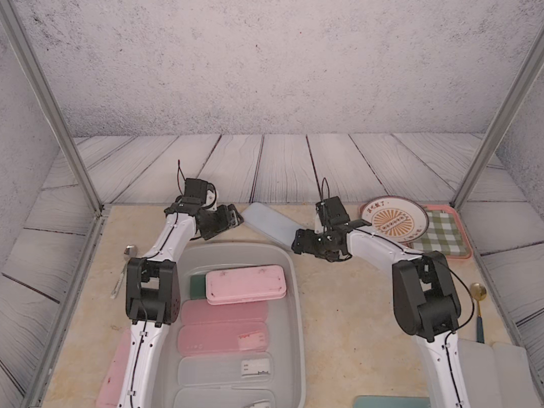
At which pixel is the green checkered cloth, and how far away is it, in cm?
(444, 233), 114.3 cm
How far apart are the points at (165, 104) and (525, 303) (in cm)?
105.7
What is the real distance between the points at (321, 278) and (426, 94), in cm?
55.5
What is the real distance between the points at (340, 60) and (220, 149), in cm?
40.2
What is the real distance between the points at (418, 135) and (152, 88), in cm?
74.0
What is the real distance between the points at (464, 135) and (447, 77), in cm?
20.5
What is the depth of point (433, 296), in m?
0.640
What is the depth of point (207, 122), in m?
1.052
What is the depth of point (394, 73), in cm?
94.6
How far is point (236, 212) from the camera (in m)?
1.058
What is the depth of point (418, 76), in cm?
95.0
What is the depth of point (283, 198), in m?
1.255
